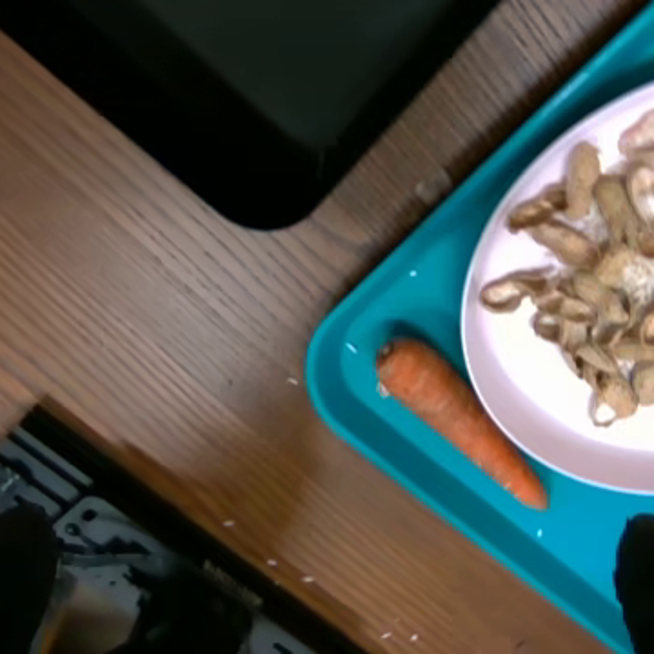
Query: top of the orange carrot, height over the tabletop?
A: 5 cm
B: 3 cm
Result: B: 3 cm
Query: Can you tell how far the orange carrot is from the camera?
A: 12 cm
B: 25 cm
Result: B: 25 cm
